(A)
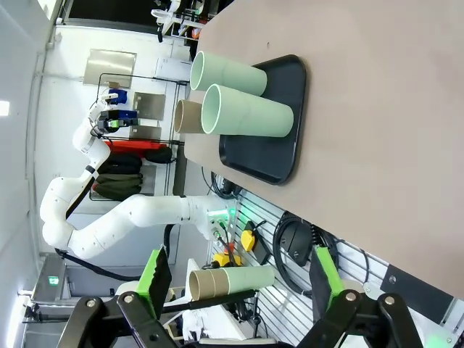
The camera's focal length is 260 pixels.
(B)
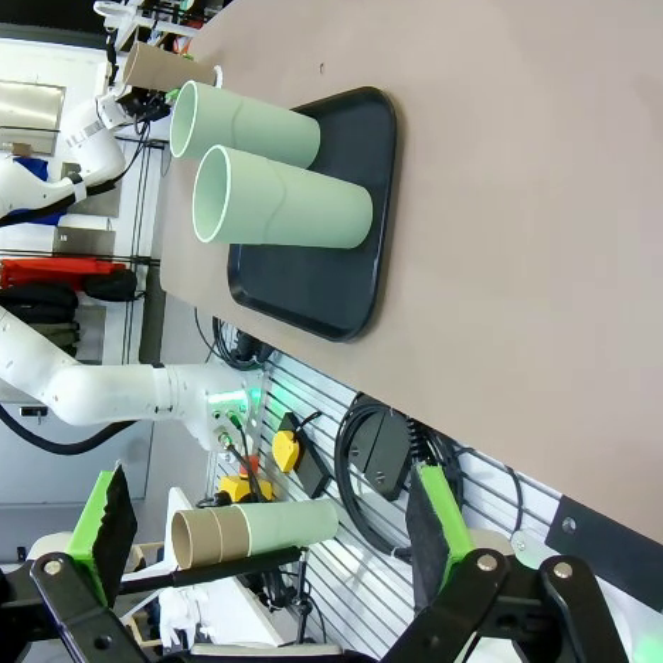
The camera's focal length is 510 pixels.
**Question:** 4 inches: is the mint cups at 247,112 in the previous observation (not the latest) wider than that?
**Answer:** Nope.

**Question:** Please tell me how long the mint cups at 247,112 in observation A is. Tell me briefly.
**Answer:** 6.9 inches or so.

